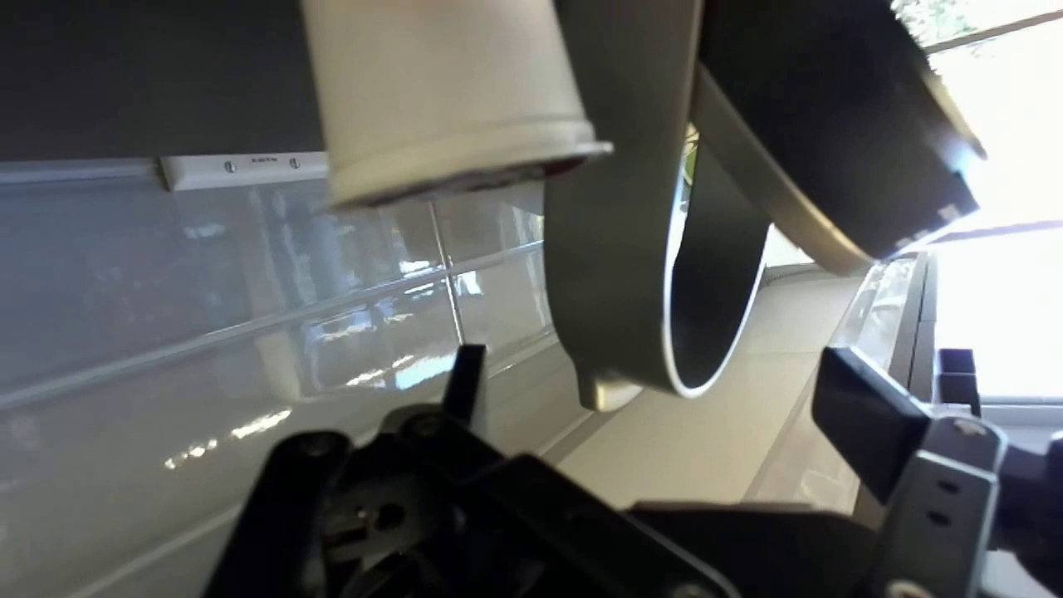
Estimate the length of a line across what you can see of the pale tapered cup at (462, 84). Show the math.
Actual size ≈ 3.9 cm
Edges: (319, 106), (571, 69)
Apparent size = √((571 − 319)² + (106 − 69)²) = 255 px
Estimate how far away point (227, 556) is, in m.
0.083
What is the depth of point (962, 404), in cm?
68.8
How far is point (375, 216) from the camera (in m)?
0.466
